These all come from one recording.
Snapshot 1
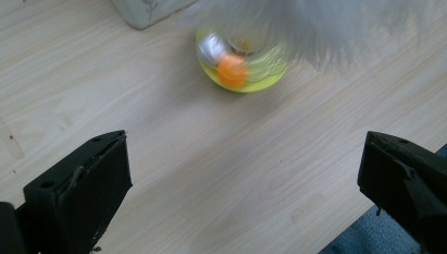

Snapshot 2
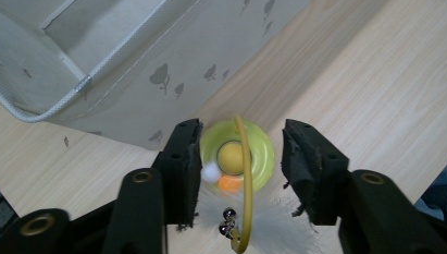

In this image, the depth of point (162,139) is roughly 300 millimetres.
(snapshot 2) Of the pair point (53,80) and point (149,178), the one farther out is point (53,80).
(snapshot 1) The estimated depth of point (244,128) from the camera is 236 millimetres.
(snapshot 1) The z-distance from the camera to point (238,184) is 225 millimetres.
